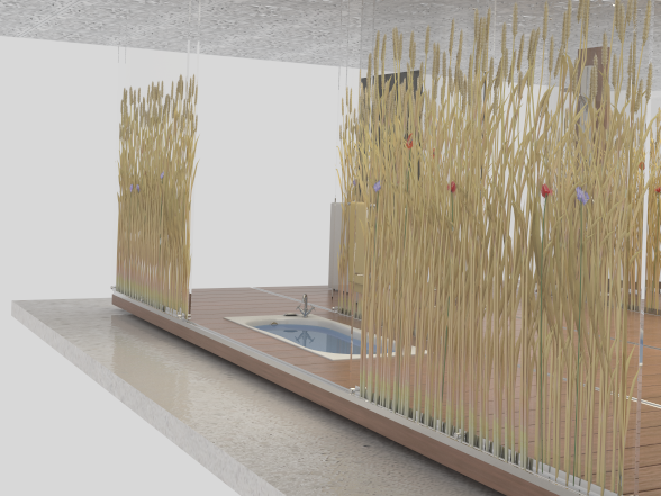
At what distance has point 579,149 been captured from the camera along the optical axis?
334 centimetres

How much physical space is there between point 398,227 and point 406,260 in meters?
0.16

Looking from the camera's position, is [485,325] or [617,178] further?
[485,325]

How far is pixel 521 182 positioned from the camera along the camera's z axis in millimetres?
3627

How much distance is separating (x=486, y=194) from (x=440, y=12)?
0.83m

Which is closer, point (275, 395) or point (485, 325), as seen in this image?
point (485, 325)

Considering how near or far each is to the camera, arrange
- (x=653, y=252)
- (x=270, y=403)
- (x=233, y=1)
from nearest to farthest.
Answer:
(x=270, y=403) < (x=653, y=252) < (x=233, y=1)

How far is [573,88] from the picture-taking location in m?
3.36

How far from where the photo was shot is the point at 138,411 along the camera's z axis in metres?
5.54

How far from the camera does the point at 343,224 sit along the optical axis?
7.51m

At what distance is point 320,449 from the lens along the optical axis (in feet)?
14.7

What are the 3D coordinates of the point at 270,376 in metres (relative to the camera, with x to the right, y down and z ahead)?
(-0.34, 0.72, 5.68)

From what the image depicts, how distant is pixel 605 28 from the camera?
3221 mm

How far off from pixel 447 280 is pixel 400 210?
0.47 meters

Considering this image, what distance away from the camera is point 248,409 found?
5.18 meters

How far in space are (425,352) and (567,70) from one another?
1396 mm

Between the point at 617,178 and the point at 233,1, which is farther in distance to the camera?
the point at 233,1

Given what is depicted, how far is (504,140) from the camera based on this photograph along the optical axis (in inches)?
146

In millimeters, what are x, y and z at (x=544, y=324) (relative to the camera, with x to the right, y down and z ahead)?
(754, 268, 3521)

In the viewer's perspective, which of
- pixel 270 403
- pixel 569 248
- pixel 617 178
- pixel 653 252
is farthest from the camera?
pixel 653 252

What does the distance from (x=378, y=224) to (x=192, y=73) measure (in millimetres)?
2947

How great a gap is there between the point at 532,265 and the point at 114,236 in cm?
559

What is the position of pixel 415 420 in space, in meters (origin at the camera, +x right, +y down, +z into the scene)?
(0.36, 0.73, 4.29)
